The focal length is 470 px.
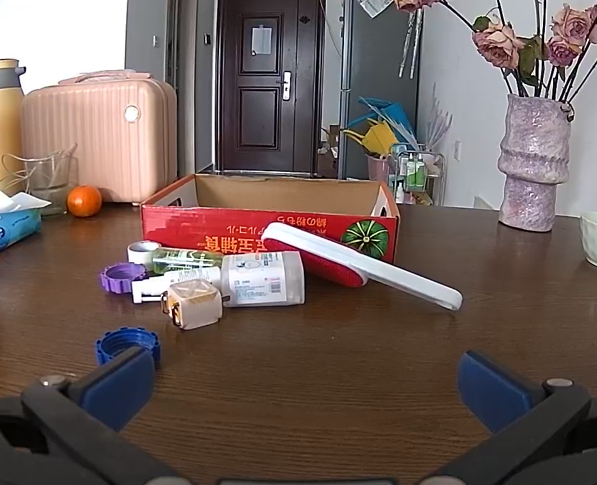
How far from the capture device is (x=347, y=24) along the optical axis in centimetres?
309.2

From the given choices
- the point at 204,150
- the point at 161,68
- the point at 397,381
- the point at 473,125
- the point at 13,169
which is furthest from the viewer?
the point at 204,150

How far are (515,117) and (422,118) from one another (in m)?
2.359

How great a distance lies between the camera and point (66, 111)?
30.74 inches

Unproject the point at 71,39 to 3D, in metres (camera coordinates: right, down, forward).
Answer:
(-1.583, -1.403, 2.752)

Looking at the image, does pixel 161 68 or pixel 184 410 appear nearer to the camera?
pixel 184 410

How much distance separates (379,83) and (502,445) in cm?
339.9

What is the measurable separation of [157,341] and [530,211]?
0.680 metres

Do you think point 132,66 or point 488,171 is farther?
point 132,66

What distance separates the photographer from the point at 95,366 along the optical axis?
0.361 m

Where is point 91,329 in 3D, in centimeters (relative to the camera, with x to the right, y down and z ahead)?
(-20.1, 8.4, 41.9)

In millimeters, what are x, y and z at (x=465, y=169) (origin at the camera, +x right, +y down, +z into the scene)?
(733, -321, 1950)

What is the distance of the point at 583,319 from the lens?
455 mm

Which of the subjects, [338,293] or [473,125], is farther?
[473,125]

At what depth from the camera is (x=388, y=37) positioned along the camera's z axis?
307.7cm

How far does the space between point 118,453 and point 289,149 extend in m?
5.154

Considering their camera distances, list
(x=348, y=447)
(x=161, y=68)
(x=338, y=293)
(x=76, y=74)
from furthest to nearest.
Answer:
(x=161, y=68) > (x=76, y=74) > (x=338, y=293) > (x=348, y=447)

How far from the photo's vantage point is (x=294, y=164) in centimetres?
515.3

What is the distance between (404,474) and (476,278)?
1.182ft

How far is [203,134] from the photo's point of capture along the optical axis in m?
4.675

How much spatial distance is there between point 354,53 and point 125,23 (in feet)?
5.304

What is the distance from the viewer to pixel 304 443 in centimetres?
29.2

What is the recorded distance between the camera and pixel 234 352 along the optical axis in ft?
1.304
